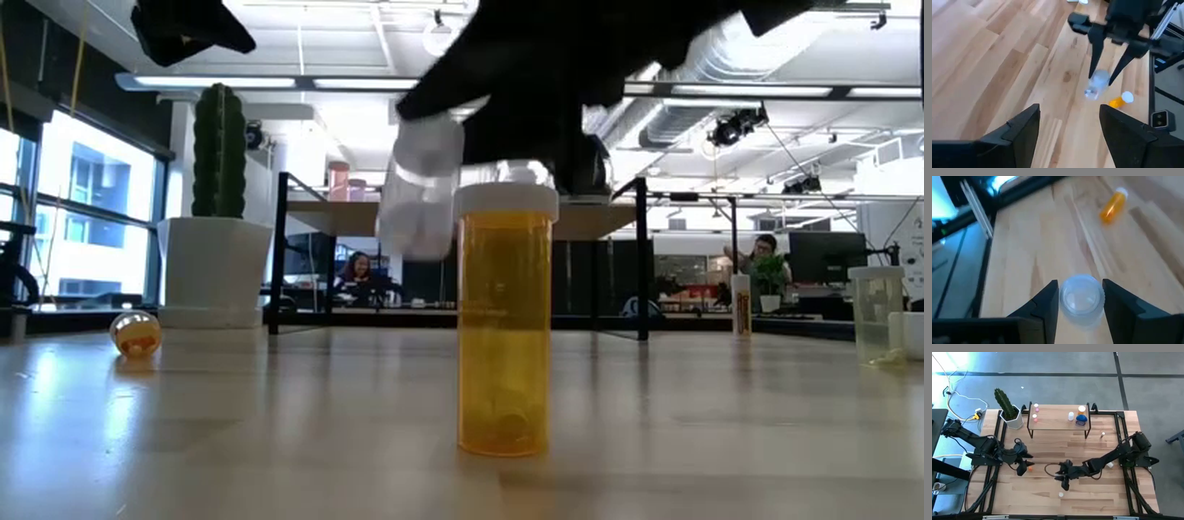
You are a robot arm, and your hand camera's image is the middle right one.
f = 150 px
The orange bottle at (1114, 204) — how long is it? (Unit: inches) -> 2.8 inches
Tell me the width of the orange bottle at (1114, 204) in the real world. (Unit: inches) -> 1.2 inches
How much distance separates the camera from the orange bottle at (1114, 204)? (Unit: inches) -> 10.7 inches
